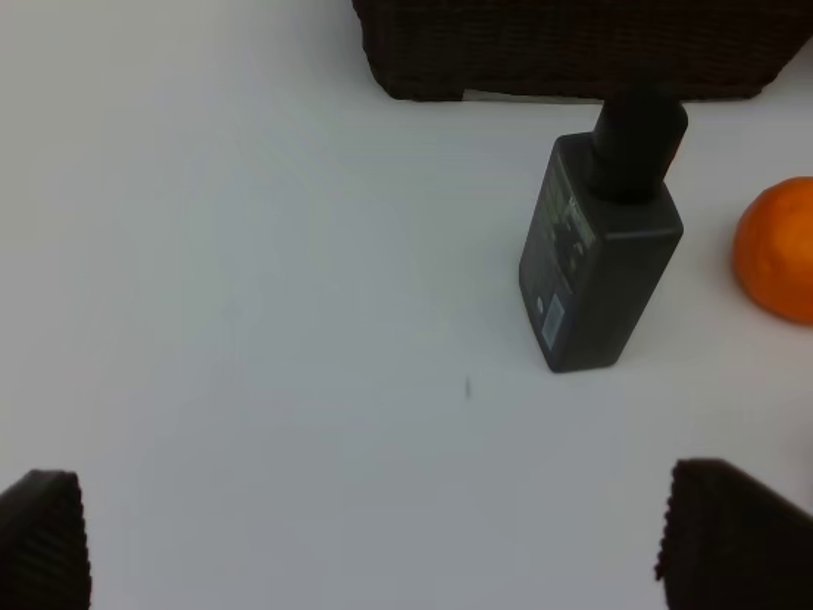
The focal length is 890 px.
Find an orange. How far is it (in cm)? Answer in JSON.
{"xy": [781, 247], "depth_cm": 43.5}
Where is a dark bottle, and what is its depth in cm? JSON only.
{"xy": [600, 262], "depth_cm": 36.4}
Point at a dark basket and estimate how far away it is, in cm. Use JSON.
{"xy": [565, 19], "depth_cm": 48.2}
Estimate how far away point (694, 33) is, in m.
0.490
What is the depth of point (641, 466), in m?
0.404
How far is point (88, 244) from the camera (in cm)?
48.2
